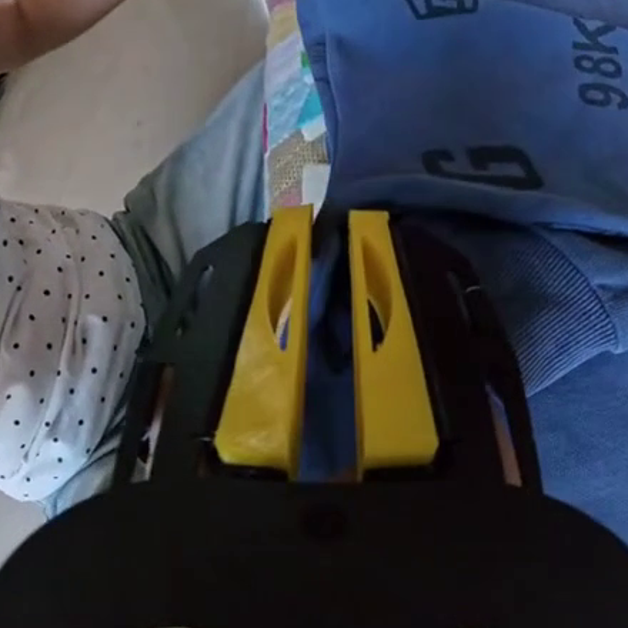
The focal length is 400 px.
Which is the more faraway one, pixel (x=524, y=313) or pixel (x=244, y=191)? Answer in a sentence.
It would be pixel (x=244, y=191).
Camera-to-pixel (x=196, y=350) range, in centimeters? Answer in a sentence.
Its depth is about 7.9 centimetres.
Report the depth value at pixel (x=553, y=454). Give it in centimeters. Tell me briefly.
Roughly 17.2 centimetres from the viewpoint.
Is it pixel (x=398, y=428) or pixel (x=122, y=139) that's closer to the camera? Answer in a sentence.
Pixel (x=398, y=428) is in front.
Any idea how far pixel (x=122, y=139) is from pixel (x=244, y=191), in centimeters? Tell me briefly.
Somewhere around 134.6 centimetres.
